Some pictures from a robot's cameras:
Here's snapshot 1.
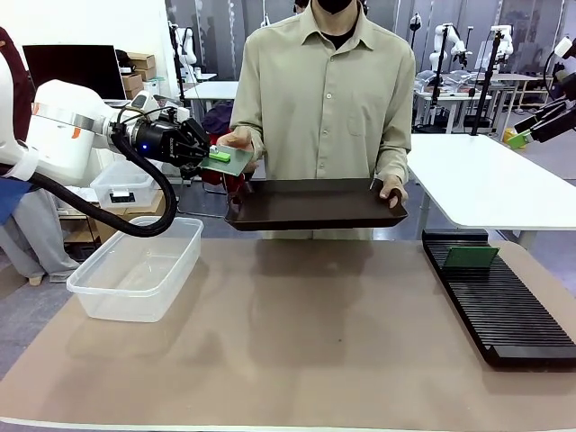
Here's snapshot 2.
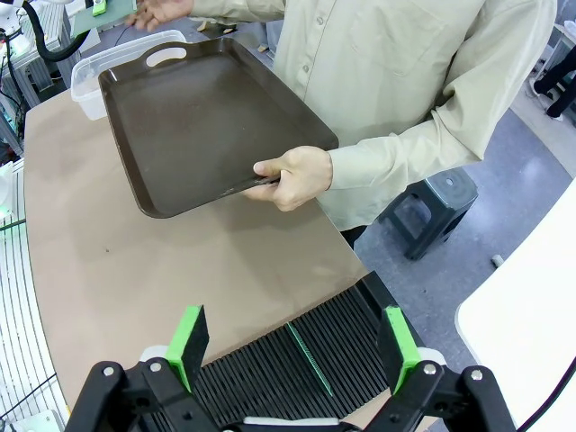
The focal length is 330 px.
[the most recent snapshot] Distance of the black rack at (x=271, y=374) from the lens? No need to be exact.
0.46 m
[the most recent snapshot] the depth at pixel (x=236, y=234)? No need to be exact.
0.59 m
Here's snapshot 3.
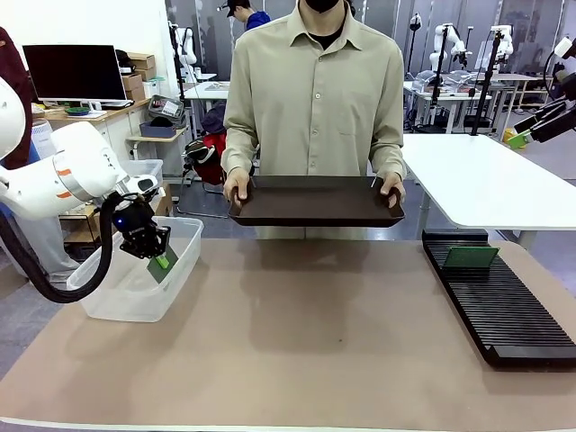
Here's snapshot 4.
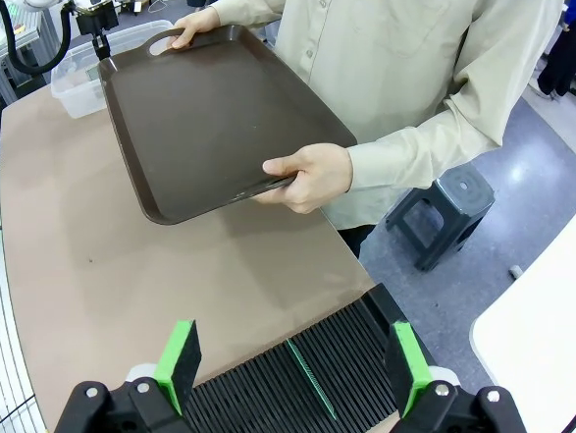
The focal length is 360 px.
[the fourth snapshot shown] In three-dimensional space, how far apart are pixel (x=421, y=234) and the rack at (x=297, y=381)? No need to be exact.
1.36 m
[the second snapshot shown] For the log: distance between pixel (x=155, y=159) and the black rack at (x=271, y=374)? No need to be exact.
0.36 m
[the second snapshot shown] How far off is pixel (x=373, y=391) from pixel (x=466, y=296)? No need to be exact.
1.27 m
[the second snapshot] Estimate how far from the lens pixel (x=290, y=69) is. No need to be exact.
0.57 m
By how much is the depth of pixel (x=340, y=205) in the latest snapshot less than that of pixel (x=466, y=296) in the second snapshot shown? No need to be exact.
0.77 m
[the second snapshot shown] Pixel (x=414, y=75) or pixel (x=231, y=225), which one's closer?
pixel (x=414, y=75)
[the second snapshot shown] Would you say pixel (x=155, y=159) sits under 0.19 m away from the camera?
nope
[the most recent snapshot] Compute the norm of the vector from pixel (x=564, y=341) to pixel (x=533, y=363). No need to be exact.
0.11 m
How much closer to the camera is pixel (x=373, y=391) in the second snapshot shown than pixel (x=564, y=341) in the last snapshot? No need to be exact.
0.07 m
